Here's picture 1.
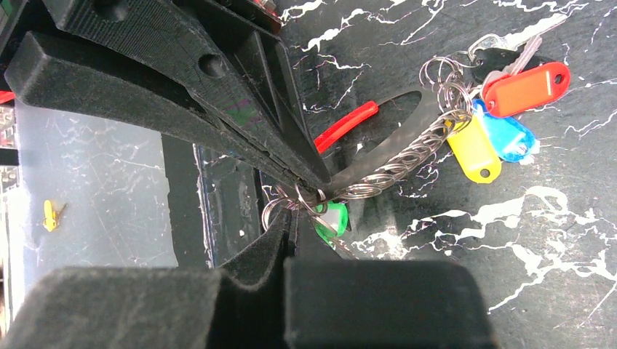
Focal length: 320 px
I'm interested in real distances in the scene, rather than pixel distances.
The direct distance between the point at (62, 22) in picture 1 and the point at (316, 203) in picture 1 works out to 0.114 m.
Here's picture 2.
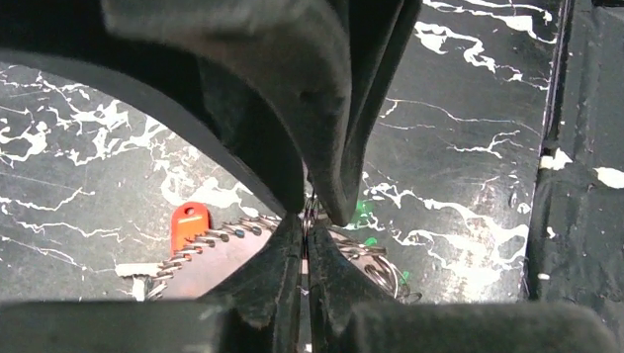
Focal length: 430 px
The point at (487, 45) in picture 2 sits 0.287 m from the camera.
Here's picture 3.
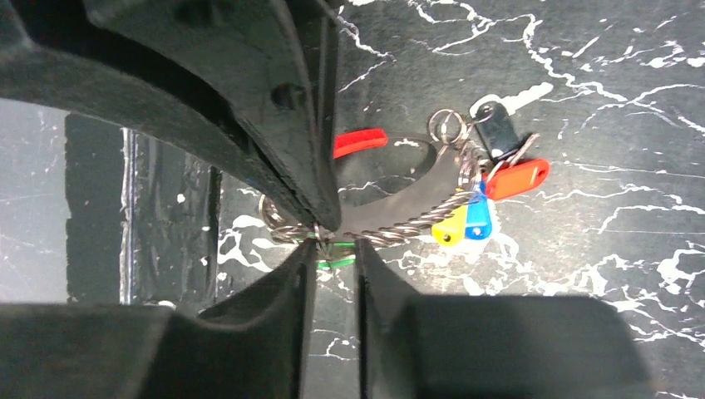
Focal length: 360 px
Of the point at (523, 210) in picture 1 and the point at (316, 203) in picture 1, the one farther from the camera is the point at (523, 210) in picture 1.
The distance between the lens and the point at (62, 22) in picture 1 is 0.079 m.
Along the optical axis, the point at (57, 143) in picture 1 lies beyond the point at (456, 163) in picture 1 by 0.266 m.
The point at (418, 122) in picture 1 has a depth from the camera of 0.166 m.
